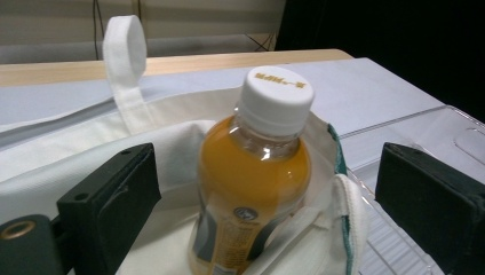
width across the white cap at (277, 94): 27 mm.
the white cap at (277, 94) z-depth: 93 mm.
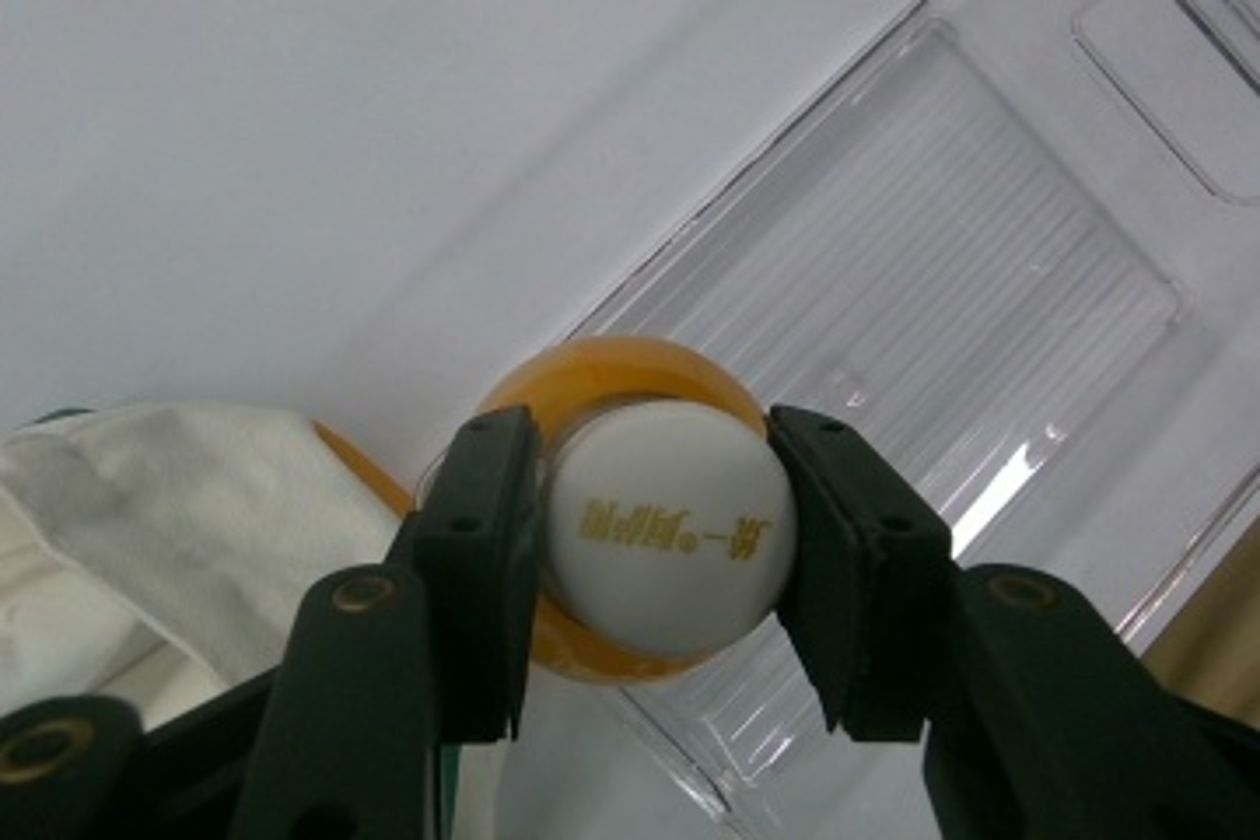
the white cap at (666, 491) z-depth: 91 mm.
